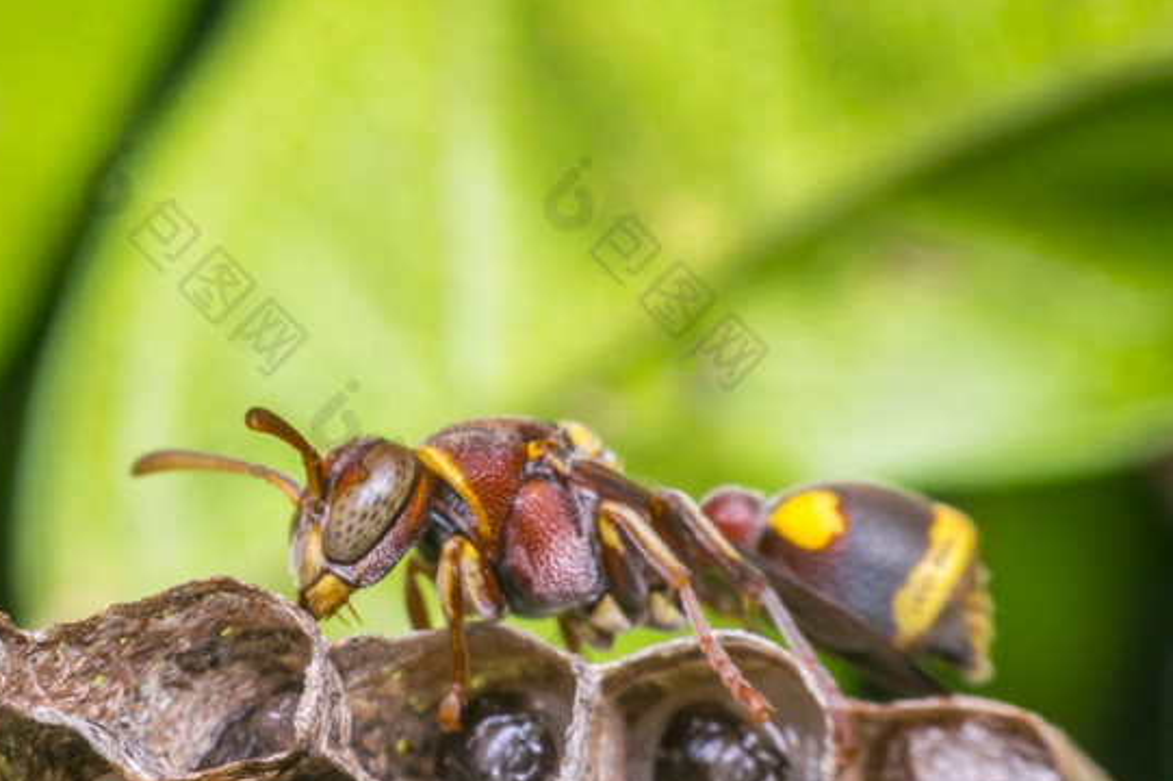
how long is the thing, the wasp @ 614,552 -> approx. 0.6 inches
Distance of the wasp @ 614,552 from the lens? -> approx. 1.9 inches
